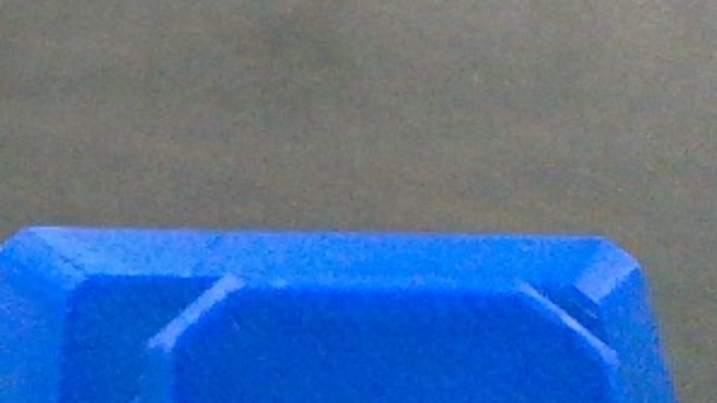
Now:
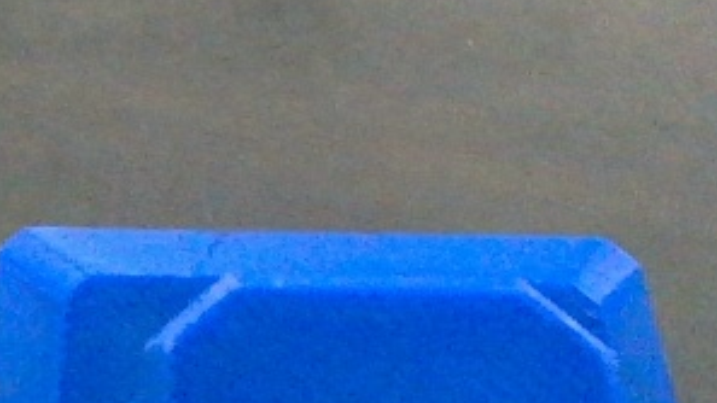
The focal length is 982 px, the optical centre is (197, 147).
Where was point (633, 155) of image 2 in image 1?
[642, 198]
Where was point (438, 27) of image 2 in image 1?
[444, 60]
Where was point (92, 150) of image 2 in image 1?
[96, 197]
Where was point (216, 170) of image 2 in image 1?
[220, 217]
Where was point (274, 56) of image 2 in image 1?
[278, 93]
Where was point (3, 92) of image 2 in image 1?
[6, 134]
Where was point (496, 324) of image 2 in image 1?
on the gripper
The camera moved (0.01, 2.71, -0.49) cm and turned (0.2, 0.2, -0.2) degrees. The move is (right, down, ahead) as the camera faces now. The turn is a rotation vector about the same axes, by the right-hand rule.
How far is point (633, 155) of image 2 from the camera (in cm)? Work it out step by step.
In image 1: (642, 198)
Lens distortion: small
With the camera's turn undone = (642, 198) rotated by (-0.2, -0.2, 0.2) degrees = (638, 203)
Shift in y = 203 - 155 = 48 px
Pixels from centre = 203 - 147 = 56 px
Depth = (focal length × move down - pixels from centre × move ahead) / shift = (982 × 2.71 - 56 × (-0.49)) / 48 = (2661.22 - (-27.44)) / 48 = 2688.66 / 48 = 56.0 cm
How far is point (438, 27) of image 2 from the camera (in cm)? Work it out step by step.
In image 1: (444, 60)
Lens distortion: small
With the camera's turn undone = (444, 60) rotated by (-0.2, -0.2, 0.2) degrees = (441, 64)
Shift in y = 64 - 27 = 37 px
Pixels from centre = 64 - 147 = -83 px
Depth = (focal length × move down - pixels from centre × move ahead) / shift = (982 × 2.71 - (-83) × (-0.49)) / 37 = (2661.22 - 40.67) / 37 = 2620.55 / 37 = 70.8 cm
